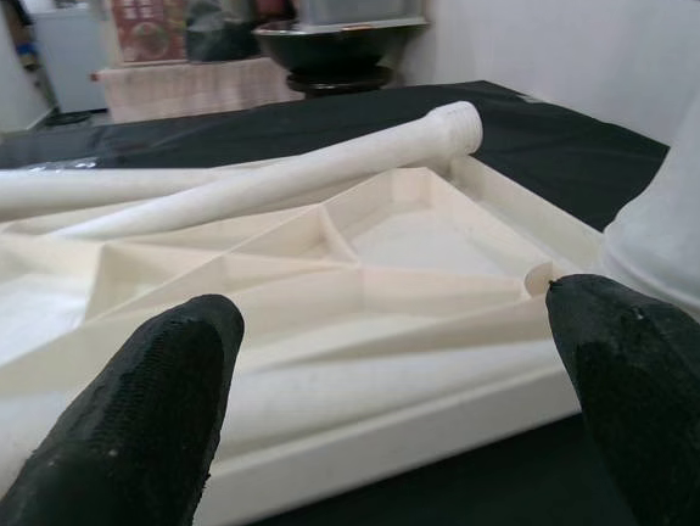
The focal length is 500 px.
Need depth of the spot at pixel x=412, y=44 from the camera. Answer in cm. Number only.
114.2
Estimate depth: the spot at pixel x=615, y=462. Answer in cm. Number only.
7.6
The spot at pixel x=440, y=212 or the spot at pixel x=205, y=409: which one is nearer the camera?
spot at pixel x=205, y=409
How far does the spot at pixel x=640, y=296 lie from the point of view of this shot in cm? Number only.
8.1
